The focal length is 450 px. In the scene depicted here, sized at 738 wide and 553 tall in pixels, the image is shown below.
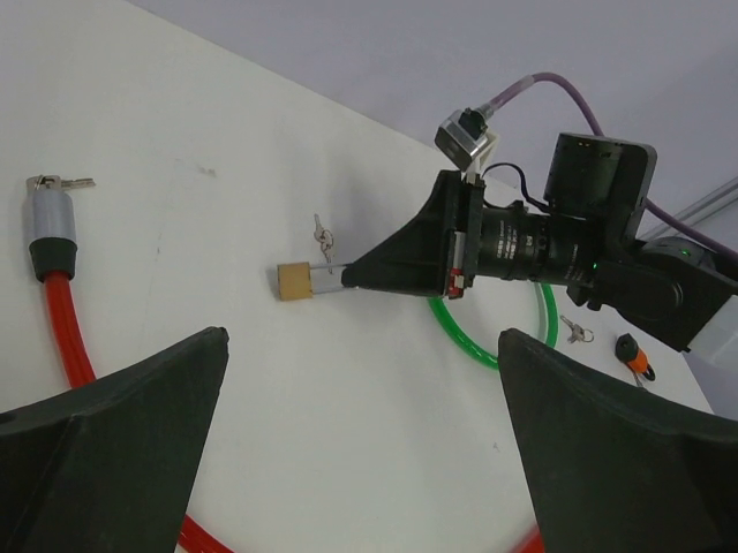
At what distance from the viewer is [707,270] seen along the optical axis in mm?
287

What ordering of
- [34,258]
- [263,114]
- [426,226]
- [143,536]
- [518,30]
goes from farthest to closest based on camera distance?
[518,30] > [263,114] > [426,226] > [34,258] > [143,536]

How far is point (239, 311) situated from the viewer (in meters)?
0.34

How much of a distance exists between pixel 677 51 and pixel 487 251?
18.56 inches

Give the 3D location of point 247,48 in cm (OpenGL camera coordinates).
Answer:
(-14.4, 27.0, -51.2)

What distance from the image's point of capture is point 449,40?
0.53 metres

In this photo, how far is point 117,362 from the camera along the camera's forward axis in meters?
0.28

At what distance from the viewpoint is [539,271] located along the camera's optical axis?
34.8 cm

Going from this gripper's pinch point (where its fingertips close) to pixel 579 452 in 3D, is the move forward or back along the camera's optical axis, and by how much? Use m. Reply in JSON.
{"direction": "back", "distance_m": 0.055}

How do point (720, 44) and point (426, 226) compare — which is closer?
point (426, 226)

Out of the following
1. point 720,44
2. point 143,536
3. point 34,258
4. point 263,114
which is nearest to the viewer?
point 143,536

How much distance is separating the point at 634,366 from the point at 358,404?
473mm

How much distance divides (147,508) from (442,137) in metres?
0.34

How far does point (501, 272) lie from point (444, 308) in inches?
4.59

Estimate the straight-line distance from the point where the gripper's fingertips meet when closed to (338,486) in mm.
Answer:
205

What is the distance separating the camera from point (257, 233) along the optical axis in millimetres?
393

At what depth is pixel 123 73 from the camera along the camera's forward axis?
1.329ft

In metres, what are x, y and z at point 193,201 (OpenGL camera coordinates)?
(-0.149, 0.068, -0.373)

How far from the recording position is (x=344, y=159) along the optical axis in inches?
20.63

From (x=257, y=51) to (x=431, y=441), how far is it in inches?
18.28

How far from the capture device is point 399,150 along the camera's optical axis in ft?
1.99

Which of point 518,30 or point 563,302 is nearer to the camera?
point 518,30

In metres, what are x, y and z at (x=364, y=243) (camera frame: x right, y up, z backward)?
(-0.007, 0.041, -0.465)

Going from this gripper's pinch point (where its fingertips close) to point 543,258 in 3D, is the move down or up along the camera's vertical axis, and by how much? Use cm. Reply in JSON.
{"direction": "up", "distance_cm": 3.7}

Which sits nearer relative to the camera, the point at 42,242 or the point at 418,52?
the point at 42,242

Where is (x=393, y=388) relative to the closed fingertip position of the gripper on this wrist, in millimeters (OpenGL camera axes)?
(22, -72, -235)

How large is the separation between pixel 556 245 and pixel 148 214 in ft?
1.02
